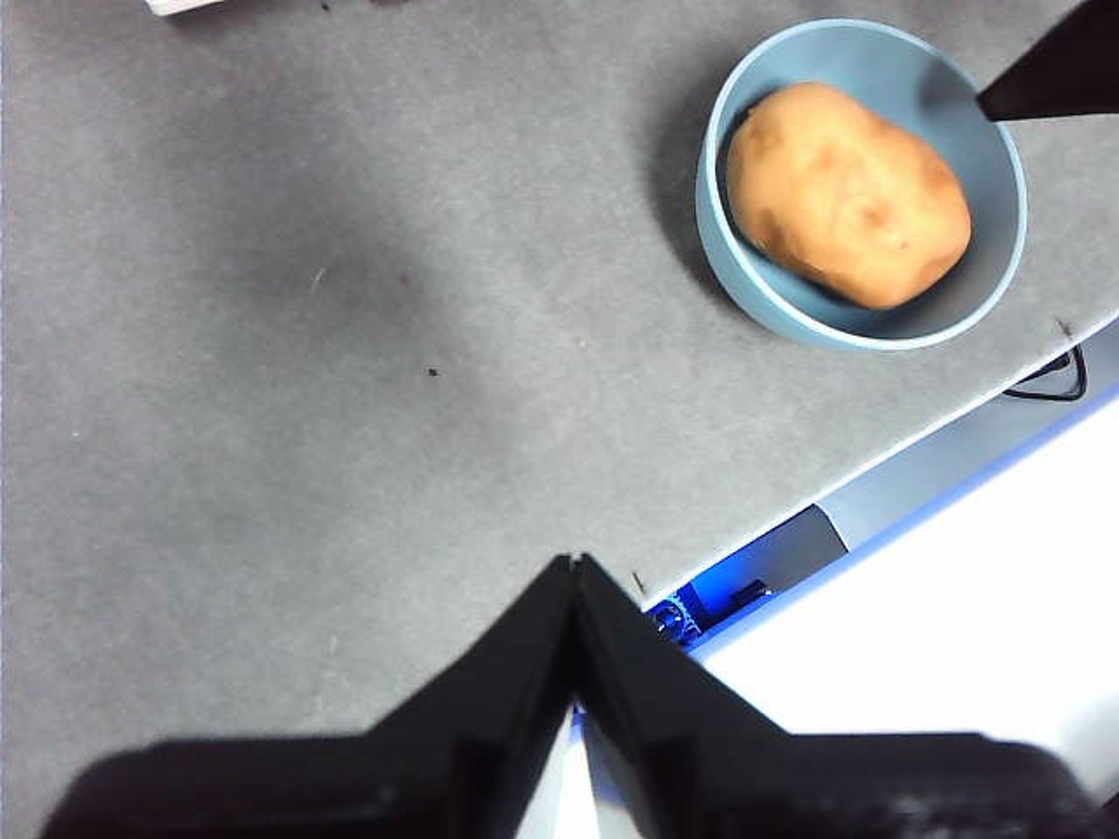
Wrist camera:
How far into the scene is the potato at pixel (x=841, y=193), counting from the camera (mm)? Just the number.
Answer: 262
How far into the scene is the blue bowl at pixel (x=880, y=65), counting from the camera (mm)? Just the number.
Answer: 289
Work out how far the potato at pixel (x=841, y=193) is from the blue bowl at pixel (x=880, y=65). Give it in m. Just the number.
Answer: 0.064
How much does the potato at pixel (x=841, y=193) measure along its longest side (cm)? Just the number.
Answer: 8.7
